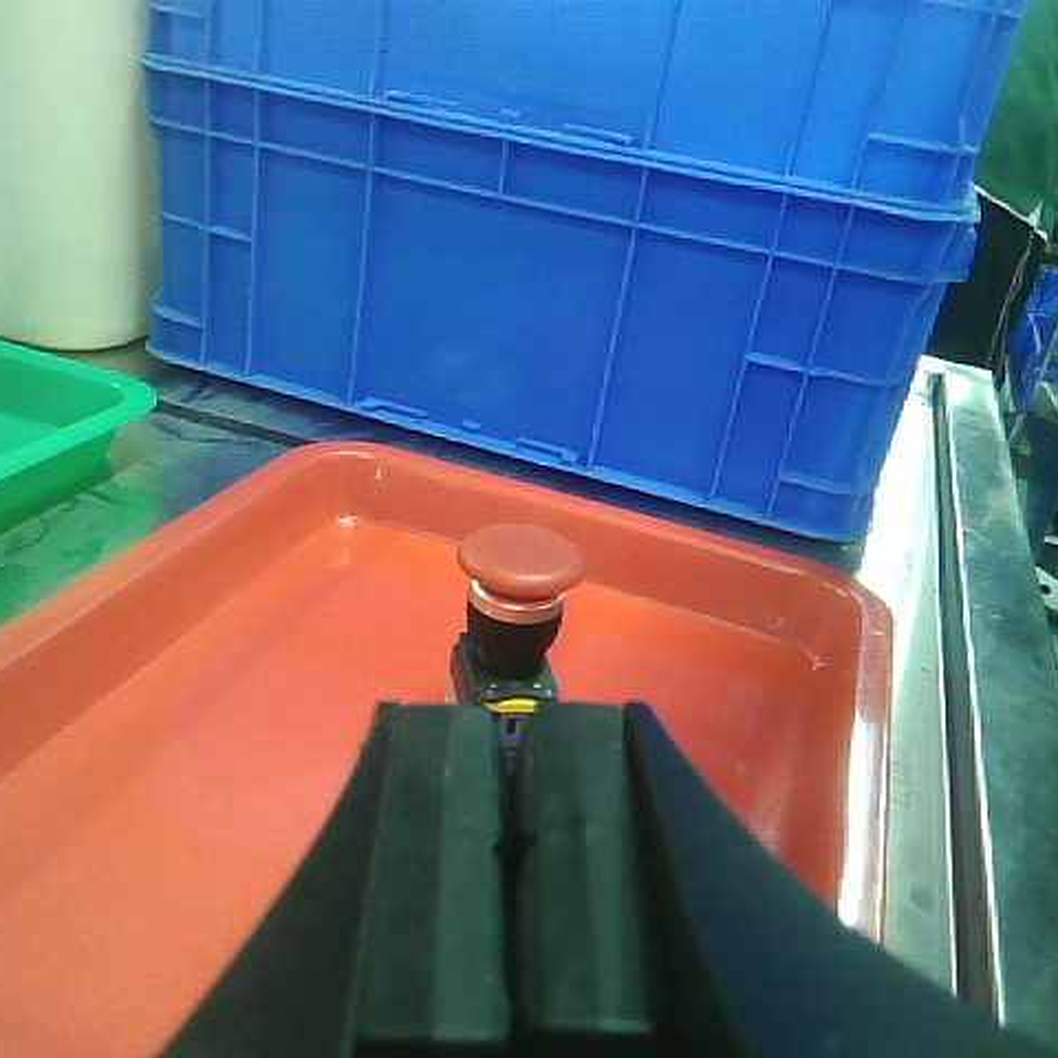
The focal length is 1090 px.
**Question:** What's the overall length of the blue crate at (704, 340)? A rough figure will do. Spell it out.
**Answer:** Three hundred ninety-six millimetres

